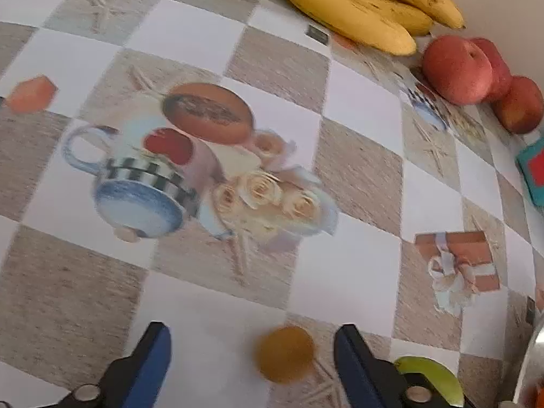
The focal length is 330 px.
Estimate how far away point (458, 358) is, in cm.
17.9
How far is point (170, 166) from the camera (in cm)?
15.6
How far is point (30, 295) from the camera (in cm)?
11.9
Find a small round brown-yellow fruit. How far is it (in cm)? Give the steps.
Position in the image: (286, 351)
Endpoints: (256, 363), (314, 346)
Span in pixels = sqrt((314 - 256)^2 + (363 - 346)^2) = 60 px
Physical span: about 2.6 cm
Depth = focal length * physical span / span in pixels = 330 * 2.6 / 60 = 14.3 cm
